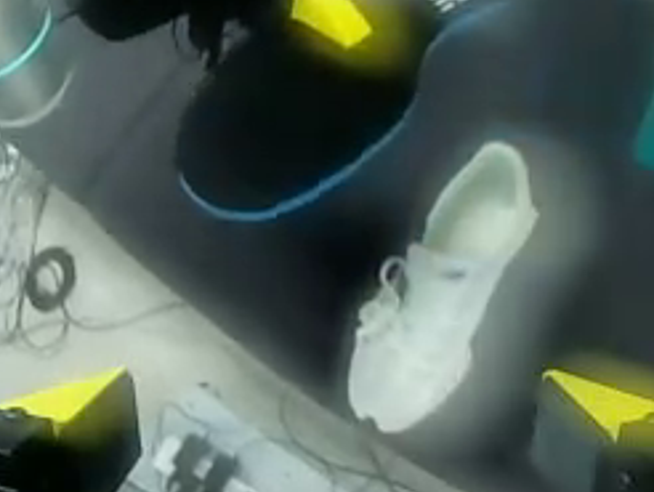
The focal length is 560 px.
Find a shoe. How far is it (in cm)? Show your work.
Pixel: (418, 328)
Edges: (377, 425), (502, 145)
Size in pixels = √((502 - 377)² + (425 - 145)²) = 307 px
Actual size ≈ 27.8 cm
Depth = focal length · actual size / size in pixels = 560 · 27.8 / 307 = 50.7 cm
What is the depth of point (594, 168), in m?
0.589
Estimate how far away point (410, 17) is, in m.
0.294
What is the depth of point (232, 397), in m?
1.291
